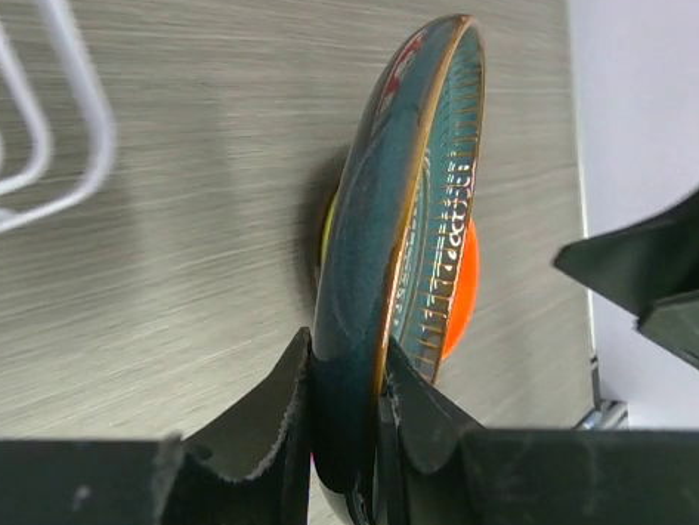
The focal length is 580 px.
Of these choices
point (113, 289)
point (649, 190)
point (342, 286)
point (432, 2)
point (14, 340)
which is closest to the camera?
point (342, 286)

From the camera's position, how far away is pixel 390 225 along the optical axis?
3.89 inches

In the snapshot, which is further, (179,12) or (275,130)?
(275,130)

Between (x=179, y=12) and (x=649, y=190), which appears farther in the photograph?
(x=649, y=190)

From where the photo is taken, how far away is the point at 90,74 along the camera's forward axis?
0.892 feet

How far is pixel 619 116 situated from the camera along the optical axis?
719 mm

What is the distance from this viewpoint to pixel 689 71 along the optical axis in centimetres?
65.8

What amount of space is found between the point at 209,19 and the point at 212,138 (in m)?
0.06

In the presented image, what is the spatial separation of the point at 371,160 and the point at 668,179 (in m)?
0.71

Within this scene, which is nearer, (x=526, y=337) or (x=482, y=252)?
(x=482, y=252)

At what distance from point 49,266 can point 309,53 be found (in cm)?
20.4

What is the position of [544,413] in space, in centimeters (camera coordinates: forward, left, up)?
(61.2, -20.8, -16.1)

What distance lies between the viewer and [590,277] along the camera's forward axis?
29.8 centimetres

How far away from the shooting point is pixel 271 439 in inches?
2.99

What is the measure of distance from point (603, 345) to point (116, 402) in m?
0.69

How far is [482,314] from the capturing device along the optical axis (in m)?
0.52

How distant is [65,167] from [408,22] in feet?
0.93

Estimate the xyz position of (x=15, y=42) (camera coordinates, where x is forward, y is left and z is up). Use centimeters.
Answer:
(24.9, 14.3, 9.4)

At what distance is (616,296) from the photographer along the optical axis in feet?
0.99

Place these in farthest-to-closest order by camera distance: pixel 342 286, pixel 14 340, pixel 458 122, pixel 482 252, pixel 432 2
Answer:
1. pixel 482 252
2. pixel 432 2
3. pixel 14 340
4. pixel 458 122
5. pixel 342 286

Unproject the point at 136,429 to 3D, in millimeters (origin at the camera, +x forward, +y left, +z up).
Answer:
(289, 106, -83)

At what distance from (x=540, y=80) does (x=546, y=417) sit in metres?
0.35

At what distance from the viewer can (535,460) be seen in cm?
3.4
